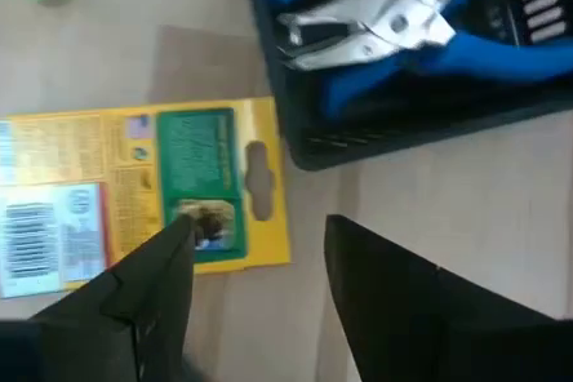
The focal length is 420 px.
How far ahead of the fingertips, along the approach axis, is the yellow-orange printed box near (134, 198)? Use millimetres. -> 63 millimetres
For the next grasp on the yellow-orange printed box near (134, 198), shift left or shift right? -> left
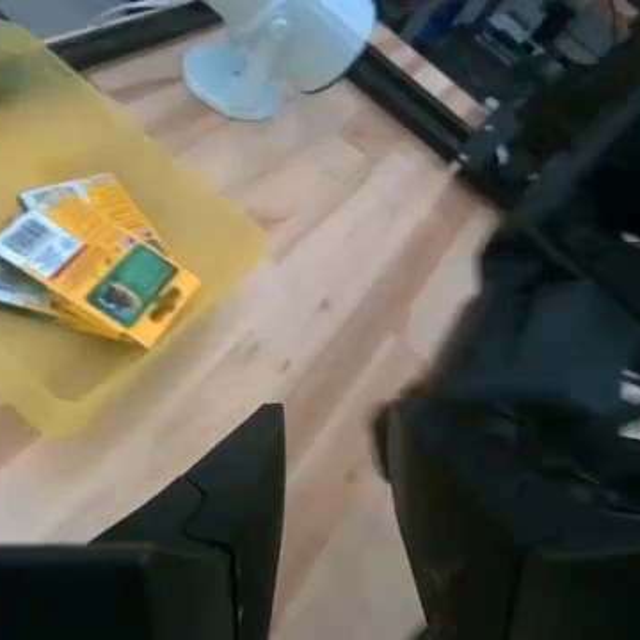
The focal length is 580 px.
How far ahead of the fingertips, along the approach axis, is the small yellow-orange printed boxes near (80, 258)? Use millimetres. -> 266 millimetres
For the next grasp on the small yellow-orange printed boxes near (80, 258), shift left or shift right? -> left
